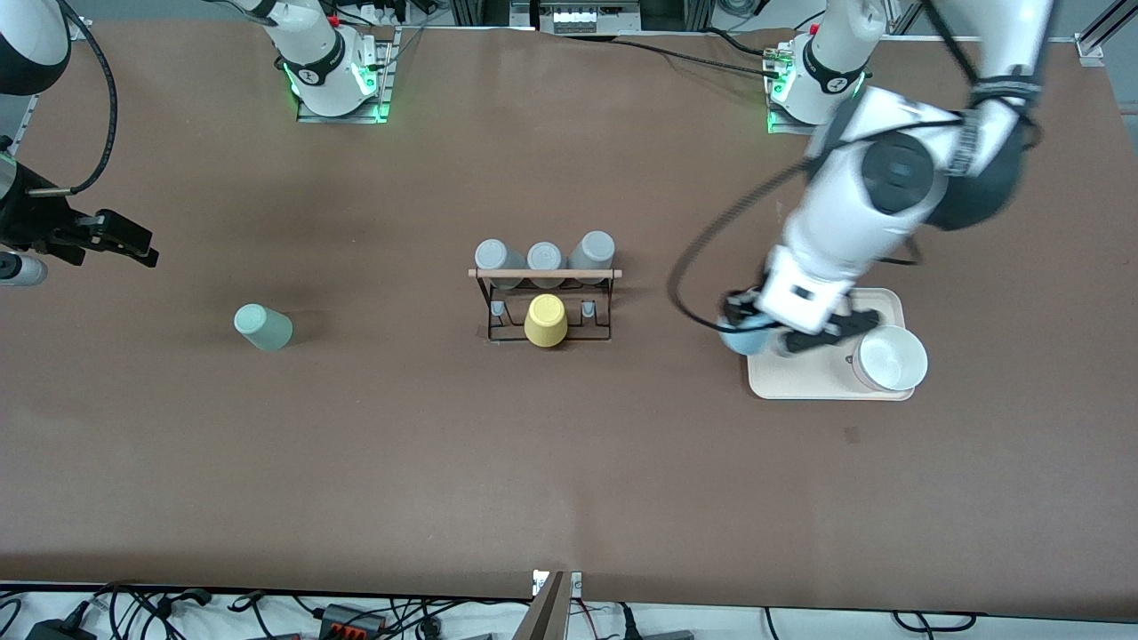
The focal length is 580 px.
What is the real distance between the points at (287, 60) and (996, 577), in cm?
158.5
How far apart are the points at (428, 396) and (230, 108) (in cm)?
80.7
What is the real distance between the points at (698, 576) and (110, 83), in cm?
160.7
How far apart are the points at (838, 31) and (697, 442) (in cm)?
79.1
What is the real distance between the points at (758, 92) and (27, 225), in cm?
126.6
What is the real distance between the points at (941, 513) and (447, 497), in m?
0.86
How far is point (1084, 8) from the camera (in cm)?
246.6
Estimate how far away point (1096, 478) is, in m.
1.02
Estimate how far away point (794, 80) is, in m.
1.21
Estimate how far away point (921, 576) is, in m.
0.97
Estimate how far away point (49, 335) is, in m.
1.11
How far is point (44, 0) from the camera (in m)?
0.49
